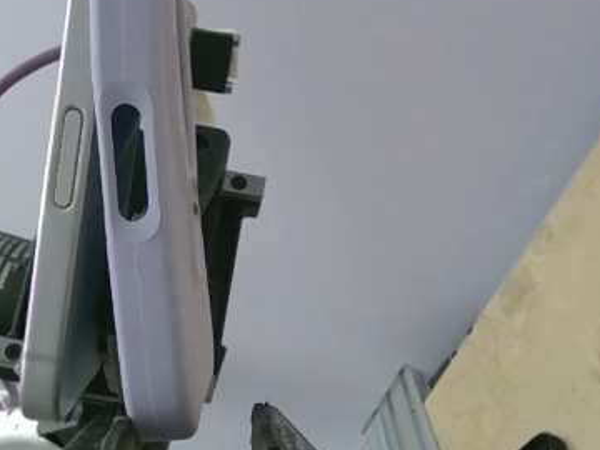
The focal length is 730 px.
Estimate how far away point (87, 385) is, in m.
0.15
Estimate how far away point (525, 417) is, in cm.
55.0
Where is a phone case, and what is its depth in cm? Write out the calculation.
Location: (129, 112)
Edges: (101, 183), (194, 176)
Size in pixels = sqrt((194 - 101)**2 + (183 - 176)**2) = 93 px
True size ~ 1.5 cm
Depth = focal length * true size / size in pixels = 730 * 1.5 / 93 = 11.8 cm
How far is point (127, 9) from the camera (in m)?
0.11
